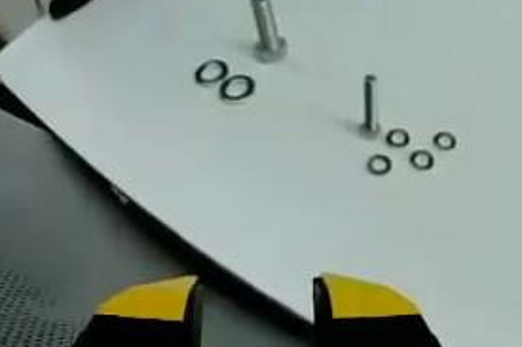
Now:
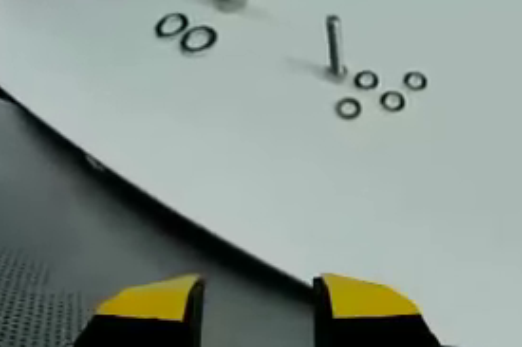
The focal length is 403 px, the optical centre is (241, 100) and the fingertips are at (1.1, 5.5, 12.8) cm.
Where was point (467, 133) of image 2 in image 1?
[492, 192]
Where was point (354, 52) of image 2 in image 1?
[387, 110]
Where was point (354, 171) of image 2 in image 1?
[380, 226]
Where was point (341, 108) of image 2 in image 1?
[372, 164]
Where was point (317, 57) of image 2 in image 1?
[352, 114]
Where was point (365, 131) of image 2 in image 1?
[393, 188]
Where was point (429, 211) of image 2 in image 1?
[450, 267]
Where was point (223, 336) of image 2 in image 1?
out of view
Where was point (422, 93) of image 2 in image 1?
[451, 153]
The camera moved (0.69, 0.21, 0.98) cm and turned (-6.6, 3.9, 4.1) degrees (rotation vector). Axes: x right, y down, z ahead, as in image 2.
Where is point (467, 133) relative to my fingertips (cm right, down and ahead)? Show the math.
Match in image 1: (492, 192)
Lens distortion: too large to triangulate
Depth ≈ 25.4 cm
Right of the camera ≈ 16.1 cm
Down from the camera ≈ 2.4 cm
Offset = (right, down, depth) − fingertips = (16.1, 2.4, 25.4) − (1.1, 5.5, 12.8) = (15.0, -3.1, 12.6) cm
Between the fingers? no
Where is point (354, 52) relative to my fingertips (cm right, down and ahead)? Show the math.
Match in image 1: (387, 110)
Lens distortion: small
With the camera's turn undone = (387, 110) rotated by (6.6, -3.9, -4.1) degrees = (356, 54)
Parallax in x = 356 − 354 = 2 px, too small to triangulate
Depth ≈ 32.1 cm
Right of the camera ≈ 9.3 cm
Down from the camera ≈ -4.0 cm
Offset = (right, down, depth) − fingertips = (9.3, -4.0, 32.1) − (1.1, 5.5, 12.8) = (8.2, -9.5, 19.3) cm
Between the fingers? no
